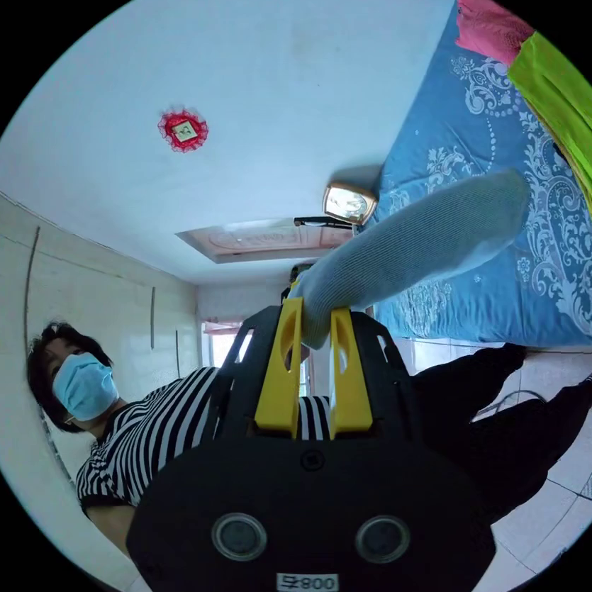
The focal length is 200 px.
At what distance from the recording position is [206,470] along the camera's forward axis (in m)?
0.04

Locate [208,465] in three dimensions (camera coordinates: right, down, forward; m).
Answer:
(-0.026, 0.046, 0.040)

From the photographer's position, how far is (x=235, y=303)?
4251 mm

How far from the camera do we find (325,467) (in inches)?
1.58

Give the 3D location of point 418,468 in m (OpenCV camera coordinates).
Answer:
(0.033, 0.047, 0.035)

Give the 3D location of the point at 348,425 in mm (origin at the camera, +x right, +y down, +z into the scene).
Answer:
(17, 42, 56)

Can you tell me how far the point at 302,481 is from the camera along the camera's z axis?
0.04 m

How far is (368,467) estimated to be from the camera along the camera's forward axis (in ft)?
0.13

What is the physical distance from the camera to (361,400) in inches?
2.47

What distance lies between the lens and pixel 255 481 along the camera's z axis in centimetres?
3.7

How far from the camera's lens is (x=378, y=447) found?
43 millimetres

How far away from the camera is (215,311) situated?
168.58 inches
